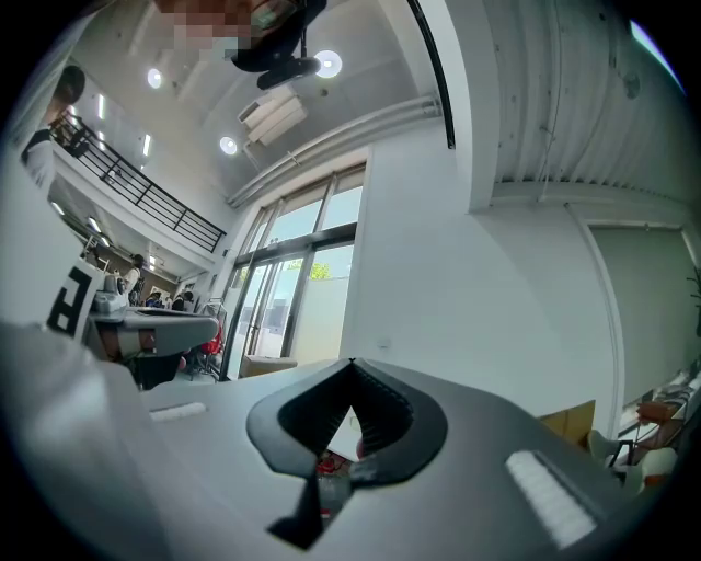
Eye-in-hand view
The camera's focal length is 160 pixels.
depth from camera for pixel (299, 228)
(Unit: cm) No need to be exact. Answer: 299 centimetres
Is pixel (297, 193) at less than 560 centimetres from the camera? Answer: yes
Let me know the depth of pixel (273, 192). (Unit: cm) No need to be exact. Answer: 386 centimetres
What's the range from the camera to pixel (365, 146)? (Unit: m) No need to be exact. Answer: 2.66 metres
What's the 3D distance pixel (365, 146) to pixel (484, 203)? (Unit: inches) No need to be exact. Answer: 102 inches
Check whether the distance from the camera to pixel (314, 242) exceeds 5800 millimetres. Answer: no
